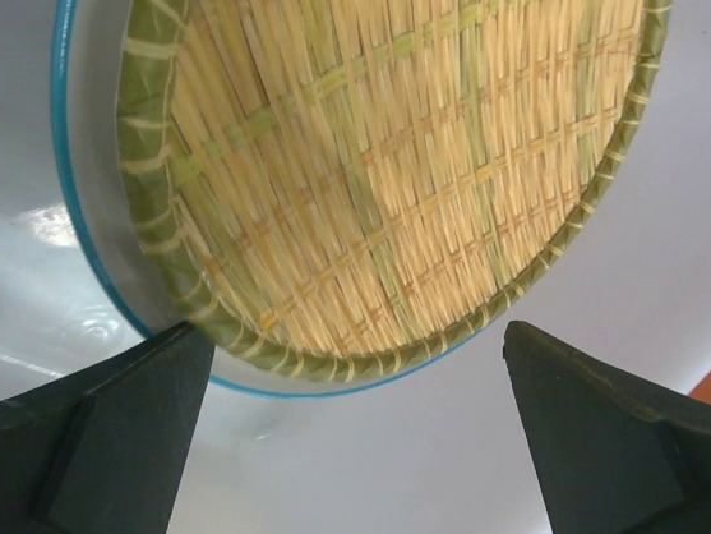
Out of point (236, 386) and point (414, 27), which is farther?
point (236, 386)

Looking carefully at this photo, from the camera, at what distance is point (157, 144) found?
0.340 ft

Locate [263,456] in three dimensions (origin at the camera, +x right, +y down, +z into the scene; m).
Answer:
(-0.049, 0.101, 0.266)

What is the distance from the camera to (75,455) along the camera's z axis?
0.08m

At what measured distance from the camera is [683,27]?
25.2 centimetres

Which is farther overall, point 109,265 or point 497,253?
point 497,253

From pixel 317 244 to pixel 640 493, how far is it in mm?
101

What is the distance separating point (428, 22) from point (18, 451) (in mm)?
131

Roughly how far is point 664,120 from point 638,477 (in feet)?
0.76

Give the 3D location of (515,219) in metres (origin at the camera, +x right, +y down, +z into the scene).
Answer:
(0.061, -0.018, 0.190)

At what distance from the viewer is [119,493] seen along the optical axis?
0.10m

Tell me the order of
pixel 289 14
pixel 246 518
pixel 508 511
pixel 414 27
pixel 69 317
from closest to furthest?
pixel 289 14
pixel 414 27
pixel 69 317
pixel 508 511
pixel 246 518

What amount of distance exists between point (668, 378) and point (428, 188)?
137 mm

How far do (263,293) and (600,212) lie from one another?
0.18m

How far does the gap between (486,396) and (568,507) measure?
135 millimetres

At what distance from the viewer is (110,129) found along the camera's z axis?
0.10 metres

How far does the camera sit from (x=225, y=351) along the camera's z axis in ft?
0.47

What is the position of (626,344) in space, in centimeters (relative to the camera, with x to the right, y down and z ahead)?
(12.0, 3.4, 21.9)

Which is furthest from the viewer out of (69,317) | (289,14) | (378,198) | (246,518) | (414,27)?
(246,518)

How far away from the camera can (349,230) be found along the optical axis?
6.11 inches

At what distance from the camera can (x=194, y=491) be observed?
10.80 inches

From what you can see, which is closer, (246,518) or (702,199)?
(702,199)

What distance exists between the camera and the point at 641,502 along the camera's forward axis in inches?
3.03
